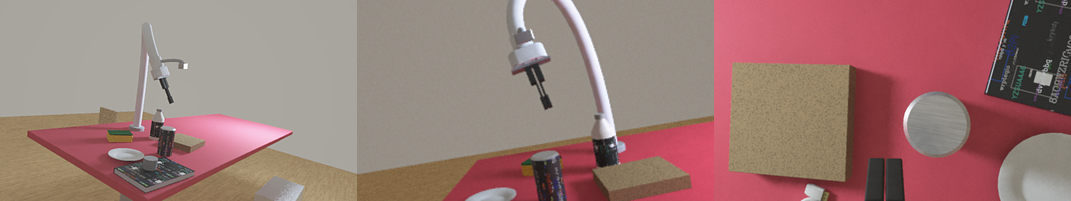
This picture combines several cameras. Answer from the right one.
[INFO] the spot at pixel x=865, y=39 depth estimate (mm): 389
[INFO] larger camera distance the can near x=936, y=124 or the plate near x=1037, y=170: plate
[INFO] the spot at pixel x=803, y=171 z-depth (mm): 371
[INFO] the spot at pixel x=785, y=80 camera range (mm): 375
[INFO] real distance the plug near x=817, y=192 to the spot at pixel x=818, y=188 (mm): 7
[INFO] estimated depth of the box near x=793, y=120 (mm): 373
